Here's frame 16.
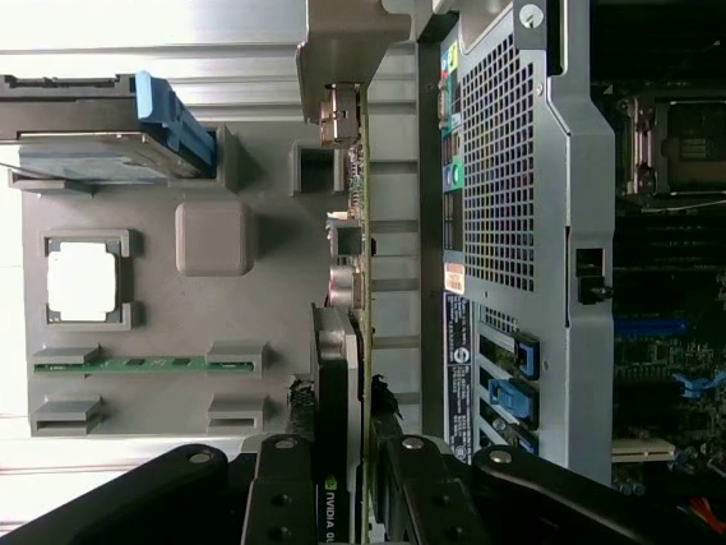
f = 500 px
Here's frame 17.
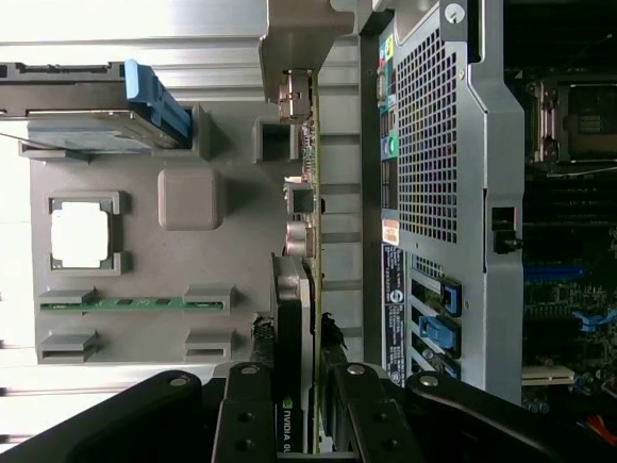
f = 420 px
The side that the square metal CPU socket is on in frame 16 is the left.
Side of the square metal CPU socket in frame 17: left.
